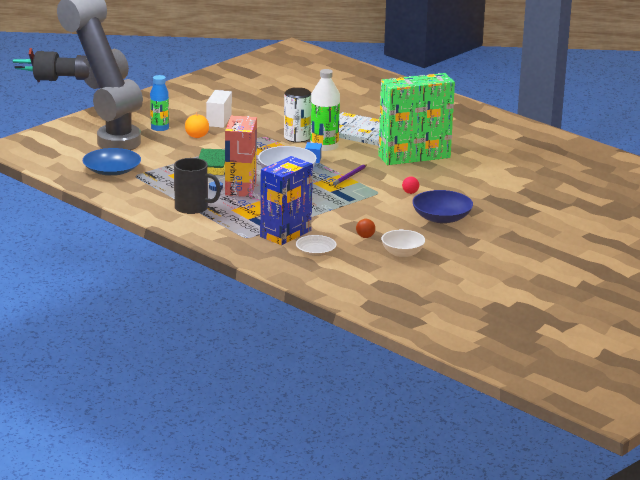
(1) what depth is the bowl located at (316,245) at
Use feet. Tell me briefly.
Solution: Roughly 13.5 feet from the viewpoint.
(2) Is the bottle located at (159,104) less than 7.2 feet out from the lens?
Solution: No
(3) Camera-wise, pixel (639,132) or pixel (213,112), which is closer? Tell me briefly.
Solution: That's pixel (213,112).
